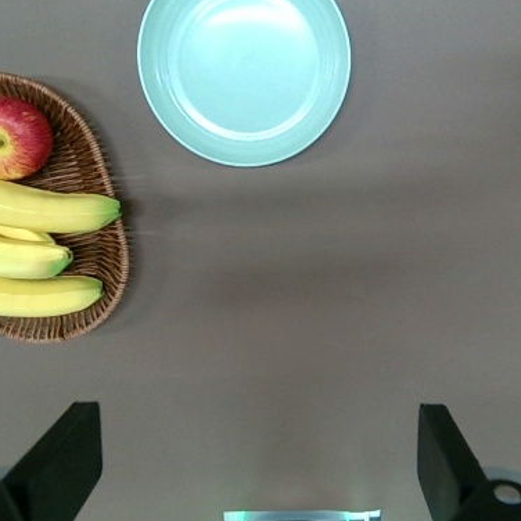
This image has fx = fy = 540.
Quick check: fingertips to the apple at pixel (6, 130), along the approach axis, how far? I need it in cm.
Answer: 31.9
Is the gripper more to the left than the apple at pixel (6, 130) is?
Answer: No.
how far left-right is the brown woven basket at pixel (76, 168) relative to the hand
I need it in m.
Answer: left: 0.208
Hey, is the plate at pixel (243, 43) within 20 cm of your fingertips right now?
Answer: No.
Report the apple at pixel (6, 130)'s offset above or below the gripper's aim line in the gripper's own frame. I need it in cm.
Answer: up: 10.7
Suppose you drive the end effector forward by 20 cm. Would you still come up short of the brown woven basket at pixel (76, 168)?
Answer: Yes.
